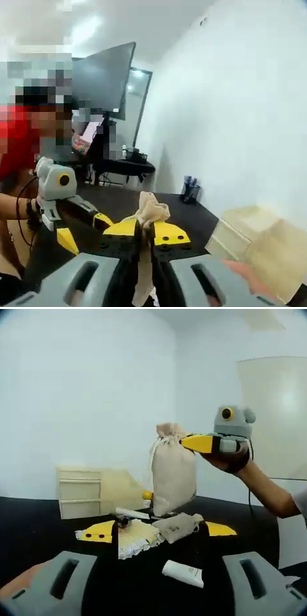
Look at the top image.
Which one is farther, camera-wise: the pouch near 152,209 or point 136,67? Point 136,67 is further.
point 179,73 or point 216,193 nearer to camera Point 216,193.
What's the z-distance of point 112,187 from the camera? No need to be exact. Roughly 28 inches.
